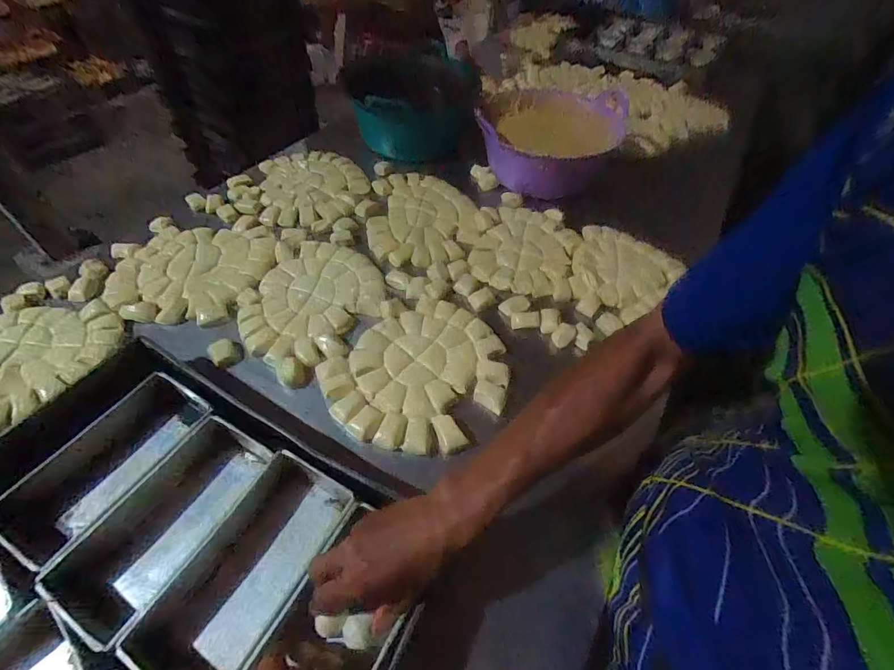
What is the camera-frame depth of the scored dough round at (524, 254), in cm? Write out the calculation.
Opposite edges: (470, 250), (571, 273)
Real size across the view: about 18.4 cm
Size in the image = sqrt((571 - 470)^2 + (273 - 250)^2) = 104 px
Focal length: about 420 px
Distance = focal length * real size / size in the image = 420 * 18.4 / 104 = 74.3 cm
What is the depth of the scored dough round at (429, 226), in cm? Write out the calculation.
Opposite edges: (365, 223), (477, 223)
Real size across the view: about 21.1 cm
Size in the image = 477 - 365 = 112 px
Distance = focal length * real size / size in the image = 420 * 21.1 / 112 = 79.1 cm
